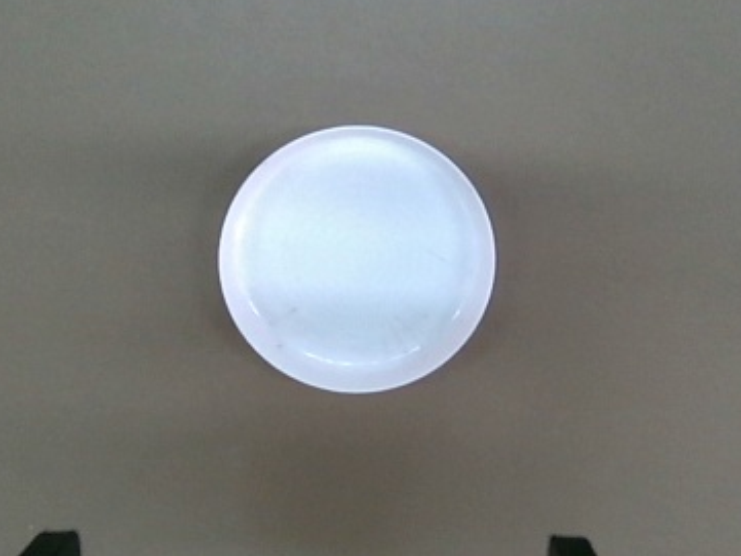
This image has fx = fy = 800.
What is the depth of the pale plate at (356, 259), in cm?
53.7
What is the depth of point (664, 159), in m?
0.54
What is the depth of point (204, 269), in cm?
54.8
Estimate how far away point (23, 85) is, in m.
0.51
